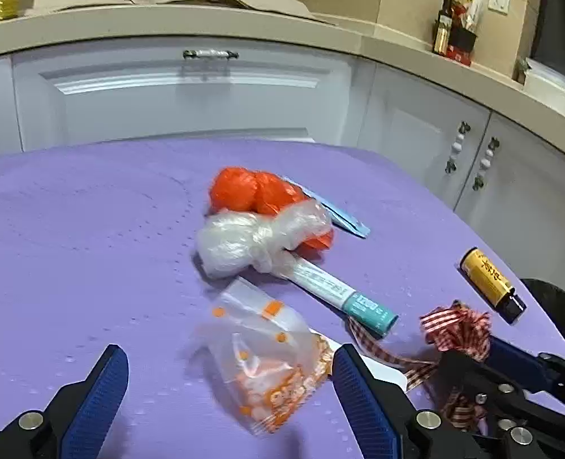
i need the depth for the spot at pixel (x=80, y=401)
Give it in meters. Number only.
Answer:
0.070
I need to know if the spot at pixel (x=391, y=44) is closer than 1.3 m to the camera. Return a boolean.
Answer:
True
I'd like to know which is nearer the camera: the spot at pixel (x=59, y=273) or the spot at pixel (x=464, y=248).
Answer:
spot at pixel (x=59, y=273)
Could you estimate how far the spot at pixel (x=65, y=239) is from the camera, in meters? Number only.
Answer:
0.219
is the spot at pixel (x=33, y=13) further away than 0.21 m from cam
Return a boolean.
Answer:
True
